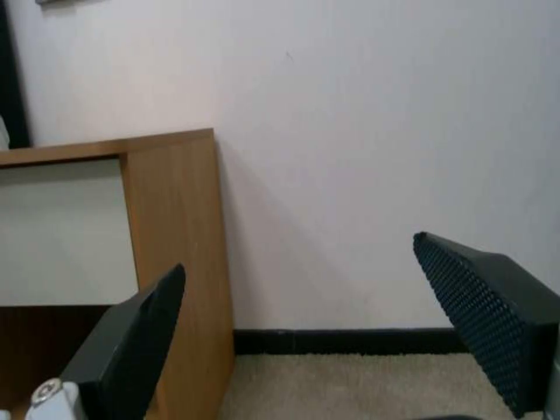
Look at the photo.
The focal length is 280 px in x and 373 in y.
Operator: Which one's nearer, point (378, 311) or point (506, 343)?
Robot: Comparing point (378, 311) with point (506, 343), the nearer to the camera is point (506, 343).
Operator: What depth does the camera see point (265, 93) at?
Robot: In camera coordinates, point (265, 93) has a depth of 0.625 metres.
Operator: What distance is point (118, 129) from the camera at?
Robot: From where the picture was taken, point (118, 129) is about 0.679 metres away.
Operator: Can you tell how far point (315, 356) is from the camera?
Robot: Relative to the camera, point (315, 356) sits at a depth of 0.727 metres.
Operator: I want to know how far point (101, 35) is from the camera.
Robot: From the lens, point (101, 35) is about 0.644 metres away.
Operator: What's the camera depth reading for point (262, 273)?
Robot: Point (262, 273) lies at roughly 0.710 metres from the camera.
